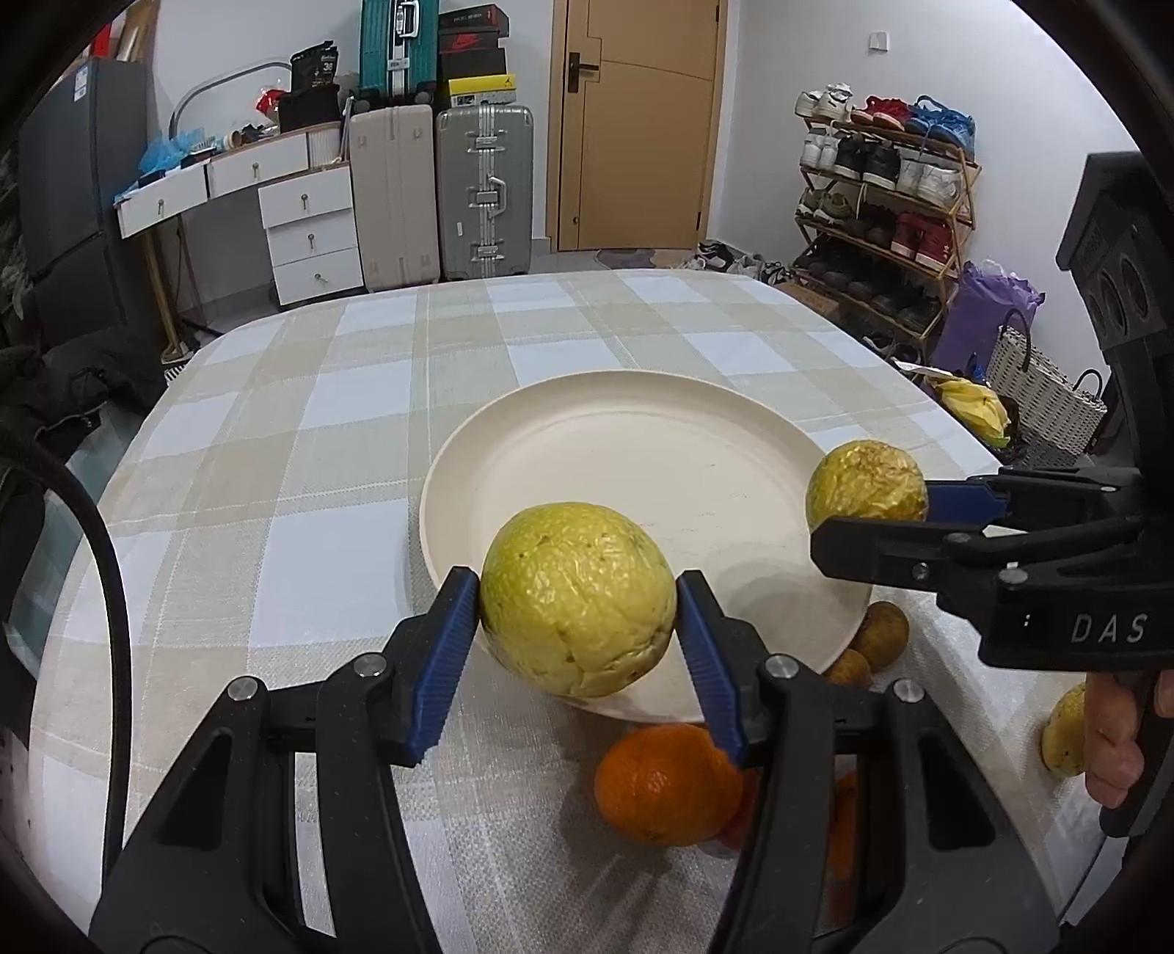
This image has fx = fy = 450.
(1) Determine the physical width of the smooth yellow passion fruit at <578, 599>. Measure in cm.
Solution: 4.9 centimeters
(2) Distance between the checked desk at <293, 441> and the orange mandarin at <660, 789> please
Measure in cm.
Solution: 31.0 centimeters
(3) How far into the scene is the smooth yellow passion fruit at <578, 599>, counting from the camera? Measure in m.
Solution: 0.098 meters
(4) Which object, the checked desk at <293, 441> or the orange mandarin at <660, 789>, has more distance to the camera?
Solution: the checked desk
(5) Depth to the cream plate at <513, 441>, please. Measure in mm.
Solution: 271 millimeters
